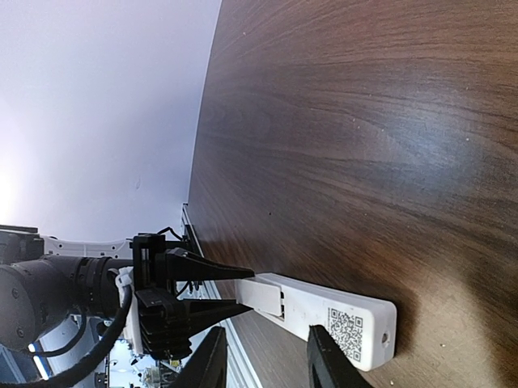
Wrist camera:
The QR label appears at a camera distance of 13 cm.
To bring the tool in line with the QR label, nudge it right.
